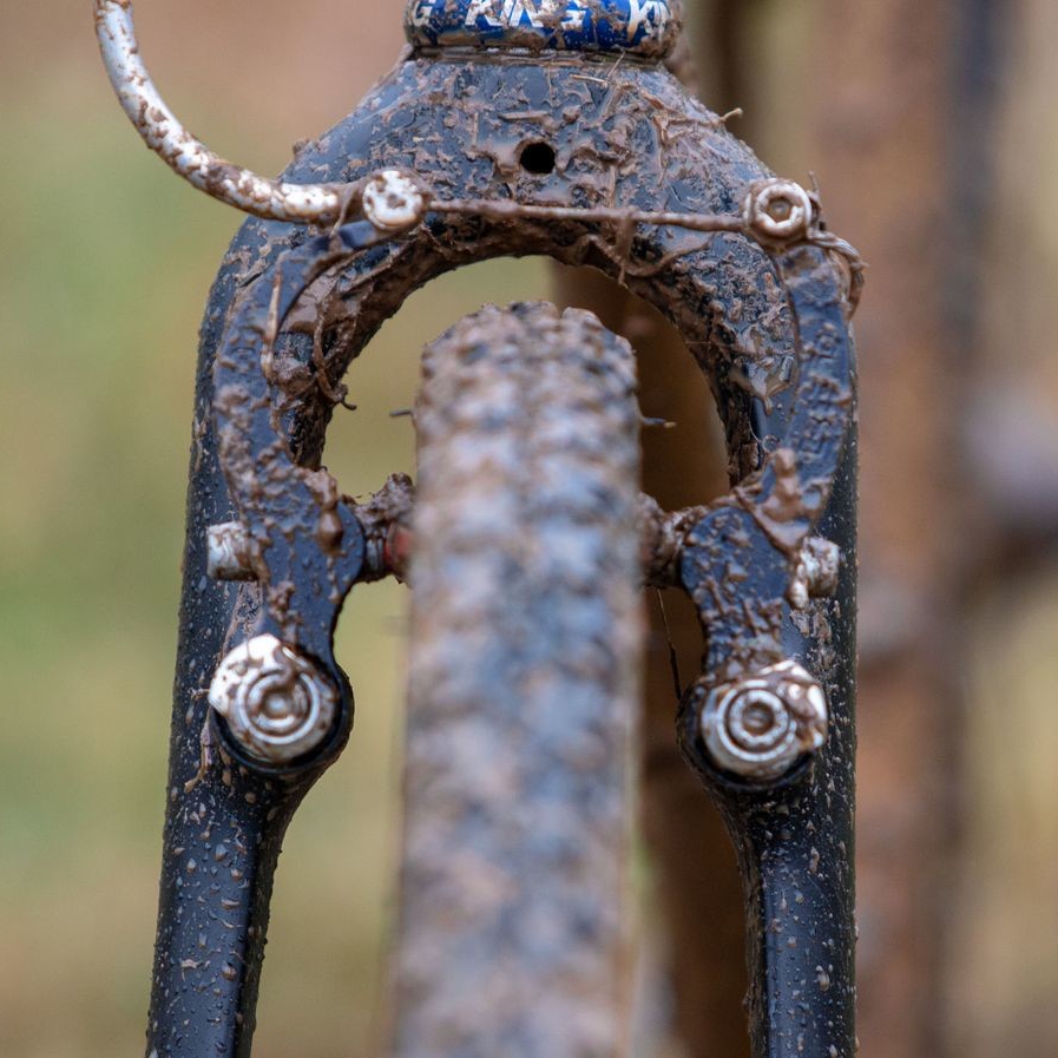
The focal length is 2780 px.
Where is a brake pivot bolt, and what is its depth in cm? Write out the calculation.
Location: (273, 701)
Edge pixels: (229, 652), (316, 746)
Size in pixels = sqrt((316 - 229)^2 + (746 - 652)^2) = 128 px
Real size: about 2.0 cm
Distance = focal length * real size / size in pixels = 2780 * 2.0 / 128 = 43.4 cm
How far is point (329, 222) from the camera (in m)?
0.456
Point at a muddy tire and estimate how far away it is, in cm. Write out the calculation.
Location: (521, 691)
Edge pixels: (510, 1053), (534, 306)
Size in pixels = sqrt((534 - 510)^2 + (1053 - 306)^2) = 747 px
Real size: about 10.9 cm
Distance = focal length * real size / size in pixels = 2780 * 10.9 / 747 = 40.6 cm
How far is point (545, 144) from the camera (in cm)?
48.6
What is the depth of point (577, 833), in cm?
39.8
